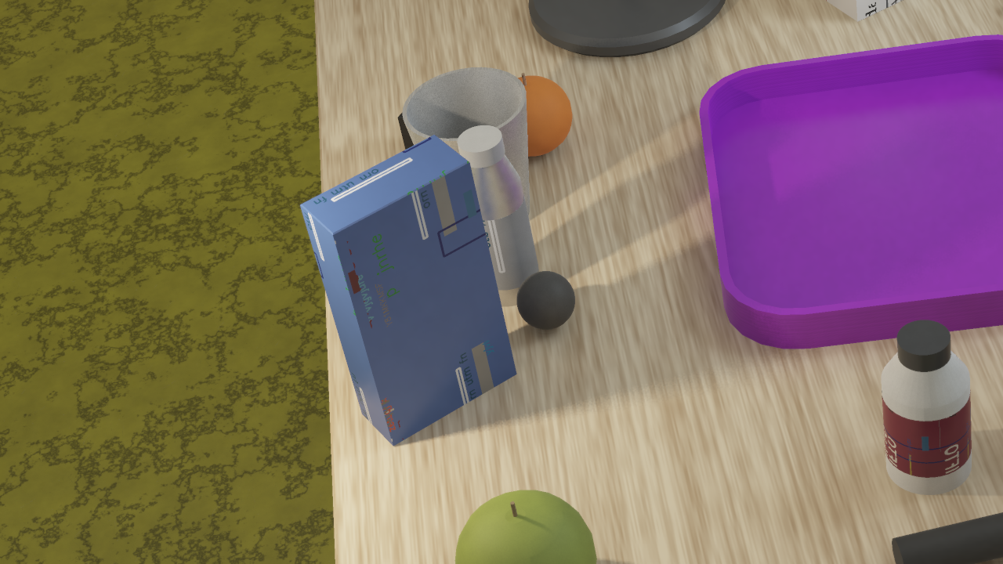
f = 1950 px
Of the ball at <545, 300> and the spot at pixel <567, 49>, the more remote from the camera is the spot at pixel <567, 49>.
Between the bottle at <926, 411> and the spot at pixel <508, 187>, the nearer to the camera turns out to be the bottle at <926, 411>.
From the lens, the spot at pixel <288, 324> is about 2.53 m away.
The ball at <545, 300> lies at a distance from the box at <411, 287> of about 0.13 m.
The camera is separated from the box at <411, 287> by 1.21 m.
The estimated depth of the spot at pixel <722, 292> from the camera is 1.30 m.
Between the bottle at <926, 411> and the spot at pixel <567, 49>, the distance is 0.57 m.
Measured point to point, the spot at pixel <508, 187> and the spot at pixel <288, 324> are 1.27 m apart.
